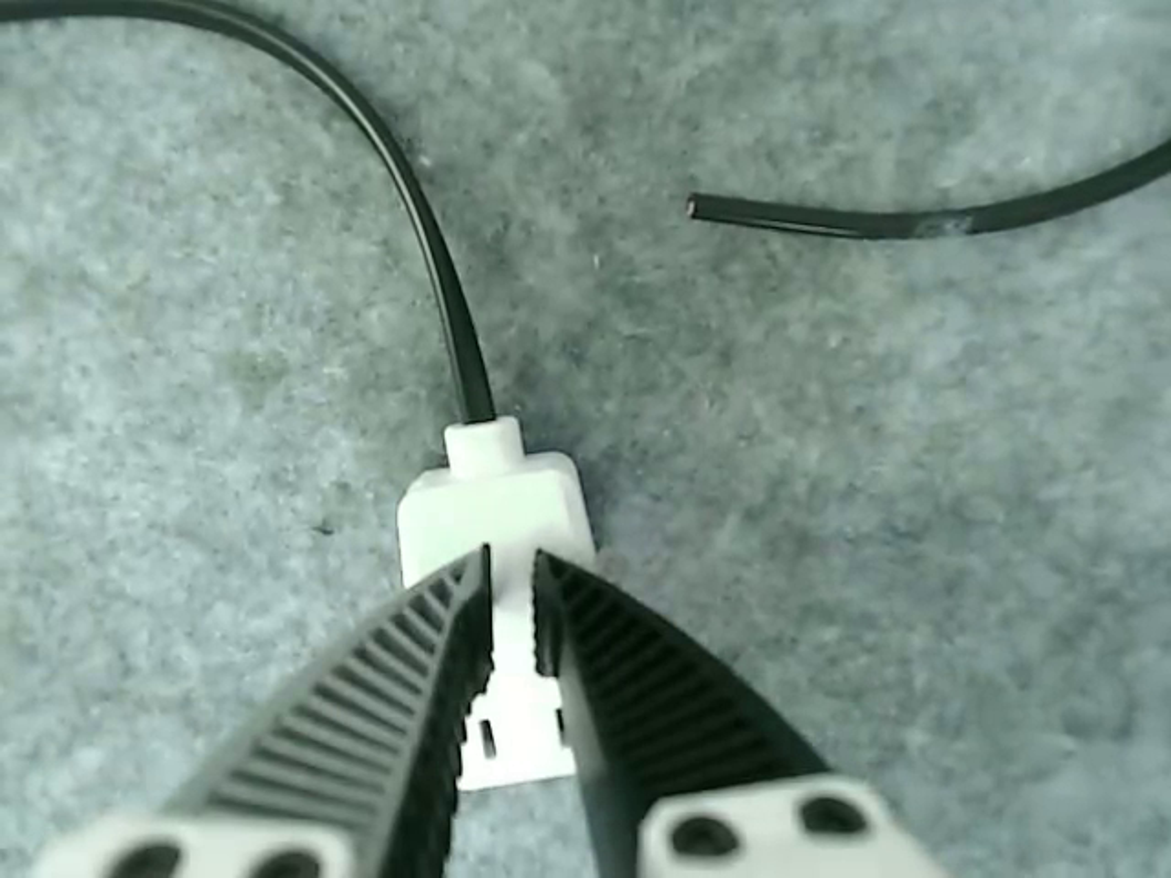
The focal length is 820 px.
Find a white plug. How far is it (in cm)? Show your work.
Position in the image: (505, 498)
Opposite edges: (474, 424), (537, 779)
Span in pixels = √((537 - 474)² + (779 - 424)²) = 361 px
Actual span ≈ 5.6 cm
Distance from the camera = focal length · actual span / span in pixels = 820 · 5.6 / 361 = 12.7 cm
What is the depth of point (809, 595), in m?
0.129
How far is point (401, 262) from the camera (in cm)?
11.9
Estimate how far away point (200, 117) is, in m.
0.115
